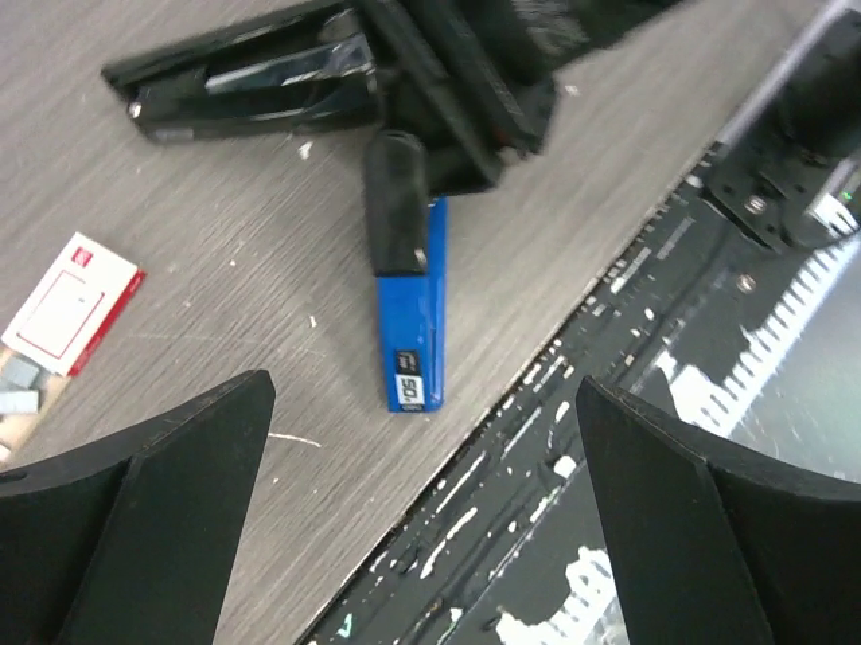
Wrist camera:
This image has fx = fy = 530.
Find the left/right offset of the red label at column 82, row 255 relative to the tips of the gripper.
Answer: left by 7.4 inches
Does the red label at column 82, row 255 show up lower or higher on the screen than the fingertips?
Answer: higher
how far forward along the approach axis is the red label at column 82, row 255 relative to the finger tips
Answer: 5.0 inches
